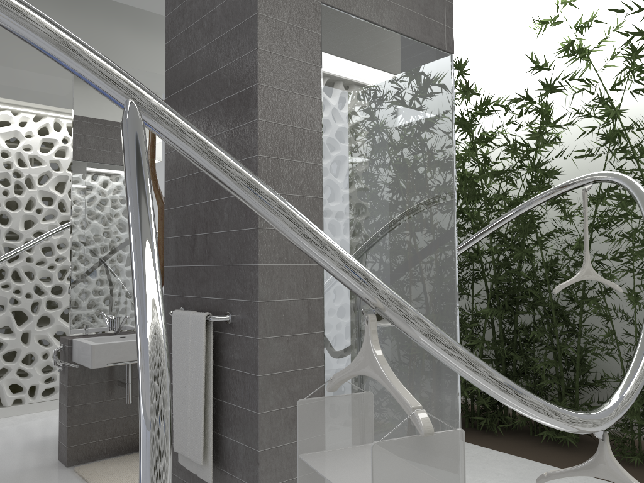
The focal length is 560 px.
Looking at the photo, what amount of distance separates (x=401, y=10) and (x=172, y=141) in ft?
6.30

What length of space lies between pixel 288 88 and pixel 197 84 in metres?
0.50

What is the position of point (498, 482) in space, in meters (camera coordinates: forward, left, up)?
(3.78, -1.20, -1.64)

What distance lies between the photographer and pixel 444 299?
2712 millimetres

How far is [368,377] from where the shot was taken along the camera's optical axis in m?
2.36

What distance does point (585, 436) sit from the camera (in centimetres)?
494

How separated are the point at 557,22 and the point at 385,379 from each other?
4.77 meters

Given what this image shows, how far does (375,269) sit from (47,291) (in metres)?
4.67

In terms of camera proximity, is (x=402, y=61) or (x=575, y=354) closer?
(x=402, y=61)

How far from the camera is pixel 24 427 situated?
4.67 metres

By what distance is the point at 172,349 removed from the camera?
7.71ft

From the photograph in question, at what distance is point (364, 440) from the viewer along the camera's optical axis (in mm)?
1372

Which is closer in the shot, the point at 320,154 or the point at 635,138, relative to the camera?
the point at 320,154

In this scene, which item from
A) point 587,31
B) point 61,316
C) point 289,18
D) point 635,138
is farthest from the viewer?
point 61,316

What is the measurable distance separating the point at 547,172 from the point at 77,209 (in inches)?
145

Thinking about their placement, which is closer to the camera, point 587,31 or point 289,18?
point 289,18

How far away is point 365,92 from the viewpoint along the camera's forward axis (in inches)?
95.4

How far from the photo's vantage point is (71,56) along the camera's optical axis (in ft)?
3.09

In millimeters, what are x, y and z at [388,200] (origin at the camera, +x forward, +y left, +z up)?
(2486, -296, 181)

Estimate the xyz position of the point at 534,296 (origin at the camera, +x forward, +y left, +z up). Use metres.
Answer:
(4.98, -1.90, -0.49)

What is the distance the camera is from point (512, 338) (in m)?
5.28

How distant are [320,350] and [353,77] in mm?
1155

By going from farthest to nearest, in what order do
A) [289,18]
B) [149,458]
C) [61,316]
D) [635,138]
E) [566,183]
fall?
[61,316] > [635,138] > [566,183] > [289,18] > [149,458]
